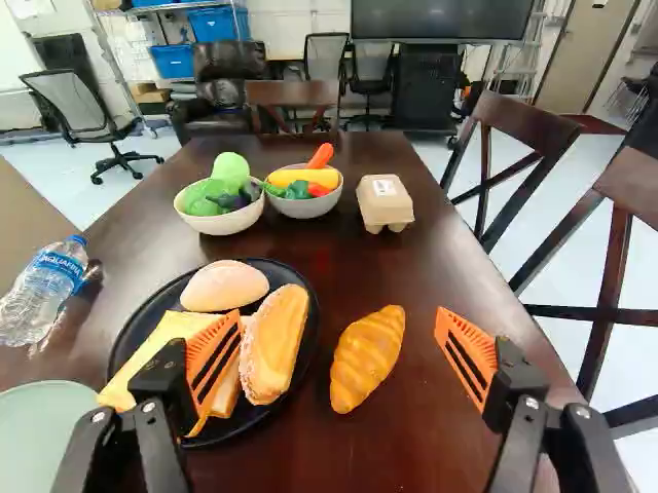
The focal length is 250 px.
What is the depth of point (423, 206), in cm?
55.0
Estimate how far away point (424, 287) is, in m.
0.382
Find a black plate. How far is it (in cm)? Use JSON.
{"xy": [218, 430], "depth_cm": 24.0}
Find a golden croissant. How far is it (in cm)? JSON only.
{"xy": [366, 353], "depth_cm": 26.2}
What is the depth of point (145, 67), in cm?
256.3
